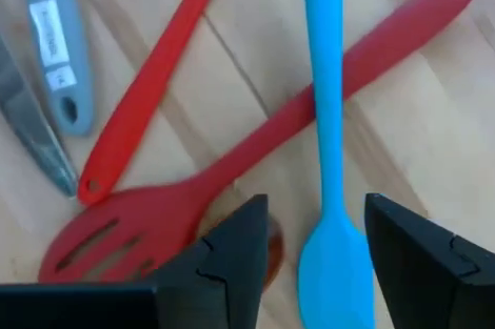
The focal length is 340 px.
### If the arm picks up the blue silicone utensil @ (57, 29) and sets it down on the blue silicone spatula @ (336, 297), is its sideways motion in the image rightward?
Yes.

### If a person described the blue silicone spatula @ (336, 297) as being to the left of the slim utensil @ (122, 132) here, did they get it right?
No.

### If a plan requires the slim utensil @ (122, 132) to be right of the gripper in the camera view, is that requirement met?
No.

### Tearing strips off a print of this image starting at its top, which of the slim utensil @ (122, 132) or the blue silicone utensil @ (57, 29) is torn away first?
The blue silicone utensil.

